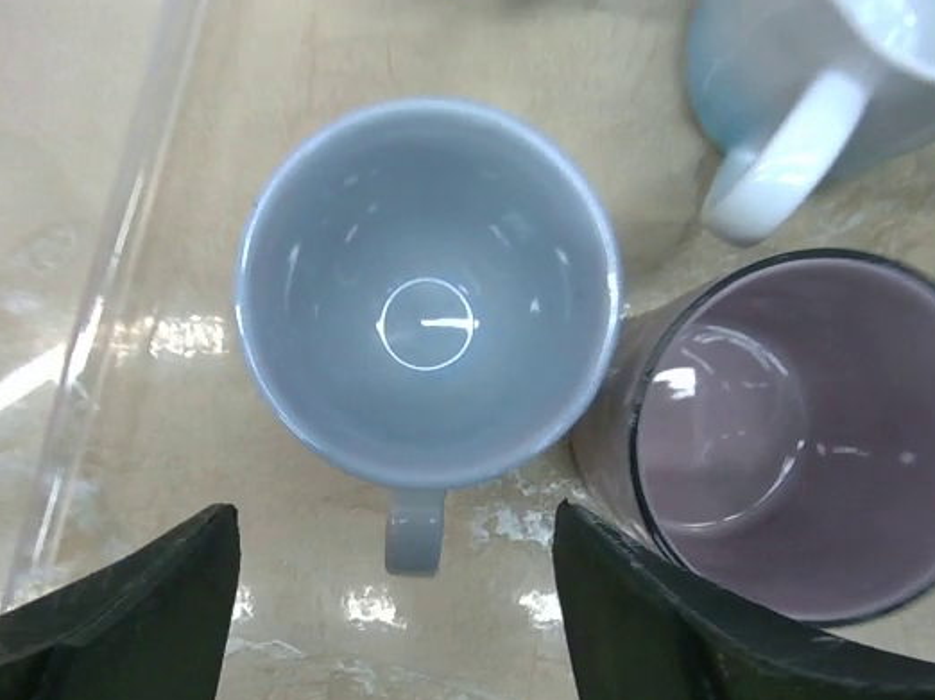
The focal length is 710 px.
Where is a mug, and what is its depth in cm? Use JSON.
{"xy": [428, 273], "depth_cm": 21.4}
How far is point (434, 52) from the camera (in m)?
0.24
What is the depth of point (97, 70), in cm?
24.9
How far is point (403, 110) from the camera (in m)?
0.15
